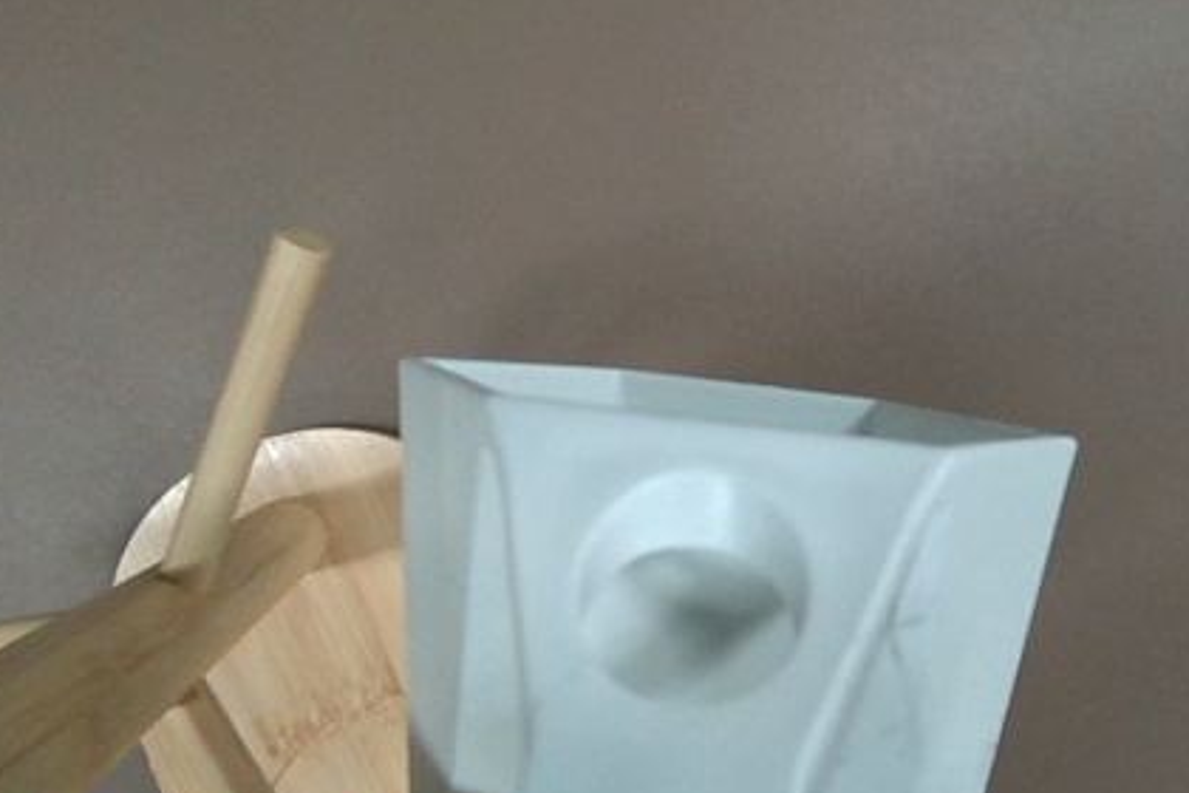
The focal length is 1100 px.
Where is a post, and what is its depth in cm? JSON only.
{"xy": [41, 706], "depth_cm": 15.1}
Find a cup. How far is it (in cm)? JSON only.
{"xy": [726, 732], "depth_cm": 10.7}
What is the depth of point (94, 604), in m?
0.197
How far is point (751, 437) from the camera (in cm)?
10.6
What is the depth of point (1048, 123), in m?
0.399
